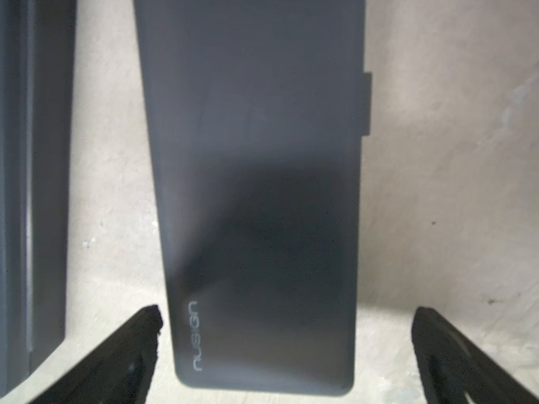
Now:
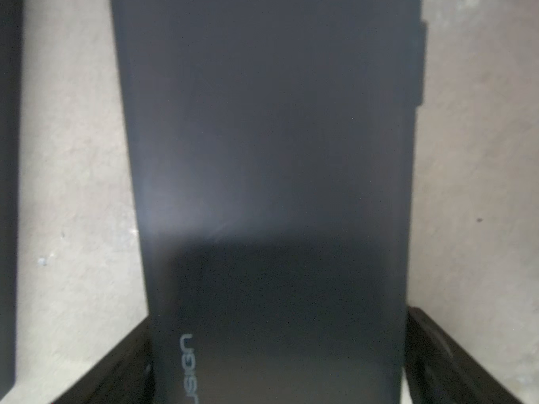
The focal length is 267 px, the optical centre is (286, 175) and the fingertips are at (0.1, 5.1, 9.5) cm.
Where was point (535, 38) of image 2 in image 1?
[478, 74]
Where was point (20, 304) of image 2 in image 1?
[69, 277]
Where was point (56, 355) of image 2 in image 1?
[95, 318]
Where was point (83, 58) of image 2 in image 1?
[118, 89]
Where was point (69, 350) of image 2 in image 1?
[105, 315]
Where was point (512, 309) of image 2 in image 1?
[463, 298]
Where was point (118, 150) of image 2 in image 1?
[143, 160]
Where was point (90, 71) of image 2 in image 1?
[123, 99]
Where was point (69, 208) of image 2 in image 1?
[106, 204]
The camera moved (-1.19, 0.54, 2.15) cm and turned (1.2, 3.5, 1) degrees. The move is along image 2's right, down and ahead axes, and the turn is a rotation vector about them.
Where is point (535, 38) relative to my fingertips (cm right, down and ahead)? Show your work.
In image 1: (478, 74)
Lens distortion: small
Corrected for the turn = (478, 74) rotated by (-1.2, -3.5, -1) degrees = (451, 81)
Parallax in x = 451 - 535 = -84 px
Pixels from centre = 451 - 286 = 165 px
Depth = (focal length * move right - pixels from centre * move ahead) / parallax = (267 * (-1.19) - 165 * 2.15) / (-84) = (-317.73 - 354.75) / (-84) = -672.48 / (-84) = 8.0 cm
Right of the camera ≈ 7.5 cm
Down from the camera ≈ -3.8 cm
Offset = (right, down, depth) - fingertips = (7.5, -3.8, 8.0) - (0.1, 5.1, 9.5) = (7.4, -8.9, -1.5) cm
Between the fingers? no
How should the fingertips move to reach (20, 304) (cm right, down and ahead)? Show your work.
In image 1: (69, 277)
Lens distortion: small
Corrected for the turn = (69, 277) rotated by (-1.2, -3.5, -1) degrees = (40, 293)
Parallax in x = 40 - 20 = 20 px
Pixels from centre = 40 - 286 = -246 px
Depth = (focal length * move right - pixels from centre * move ahead) / parallax = (267 * (-1.19) - (-246) * 2.15) / 20 = (-317.73 - (-528.9)) / 20 = 211.17 / 20 = 10.6 cm
Right of the camera ≈ -10.6 cm
Down from the camera ≈ 4.8 cm
Offset = (right, down, depth) - fingertips = (-10.6, 4.8, 10.6) - (0.1, 5.1, 9.5) = (-10.7, -0.3, 1.1) cm
Between the fingers? no
